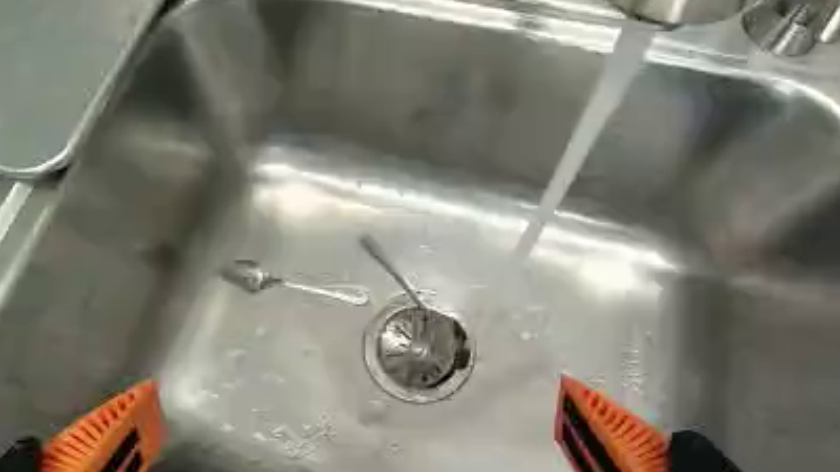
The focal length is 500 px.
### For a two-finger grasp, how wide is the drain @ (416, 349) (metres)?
0.110 m or so.

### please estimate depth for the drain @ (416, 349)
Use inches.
20.2 in.

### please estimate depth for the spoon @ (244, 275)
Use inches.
Maybe 21.0 in.

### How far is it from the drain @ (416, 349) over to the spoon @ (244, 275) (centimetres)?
About 19.7 cm apart.

